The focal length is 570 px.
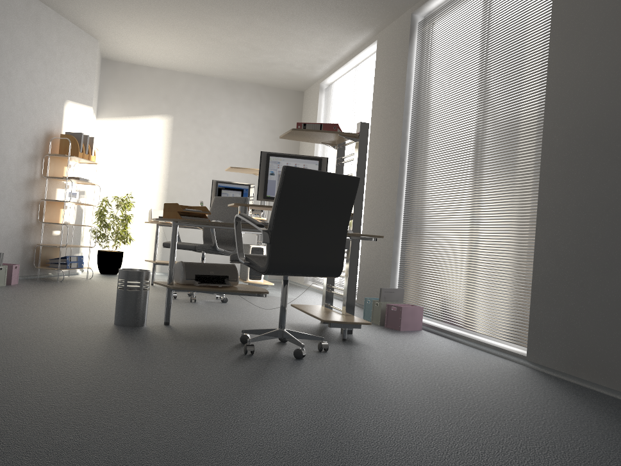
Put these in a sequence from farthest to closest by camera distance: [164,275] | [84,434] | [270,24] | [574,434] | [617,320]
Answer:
[164,275] > [270,24] > [617,320] > [574,434] > [84,434]

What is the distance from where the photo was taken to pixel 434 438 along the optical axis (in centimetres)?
200

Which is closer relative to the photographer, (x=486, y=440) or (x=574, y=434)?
(x=486, y=440)

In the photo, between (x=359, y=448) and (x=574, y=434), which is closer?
(x=359, y=448)

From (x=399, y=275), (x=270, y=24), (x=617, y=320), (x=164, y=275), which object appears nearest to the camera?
(x=617, y=320)

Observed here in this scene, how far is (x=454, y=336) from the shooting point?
14.1 ft

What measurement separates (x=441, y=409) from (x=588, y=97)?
2.00m

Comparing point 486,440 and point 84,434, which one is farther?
point 486,440

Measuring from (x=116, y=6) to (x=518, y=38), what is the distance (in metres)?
4.22

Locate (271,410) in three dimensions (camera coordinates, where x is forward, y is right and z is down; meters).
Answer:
(2.17, -0.15, 0.68)

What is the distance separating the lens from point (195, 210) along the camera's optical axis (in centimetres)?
405

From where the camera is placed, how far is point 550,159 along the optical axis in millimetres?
3467

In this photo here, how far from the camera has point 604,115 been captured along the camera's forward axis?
10.1 ft

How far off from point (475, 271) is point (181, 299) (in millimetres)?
2805

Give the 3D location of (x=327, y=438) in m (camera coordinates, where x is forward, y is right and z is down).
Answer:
(1.91, 0.06, 0.69)

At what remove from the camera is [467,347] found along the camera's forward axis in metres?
4.02

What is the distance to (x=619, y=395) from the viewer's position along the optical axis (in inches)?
111

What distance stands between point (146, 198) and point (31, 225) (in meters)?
2.13

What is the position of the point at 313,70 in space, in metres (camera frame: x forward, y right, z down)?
(7.78, 0.04, -2.22)

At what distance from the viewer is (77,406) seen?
2.04 metres

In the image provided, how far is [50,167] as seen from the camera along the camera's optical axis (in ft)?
21.0

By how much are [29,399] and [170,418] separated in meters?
0.55

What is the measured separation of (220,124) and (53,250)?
3.13 metres
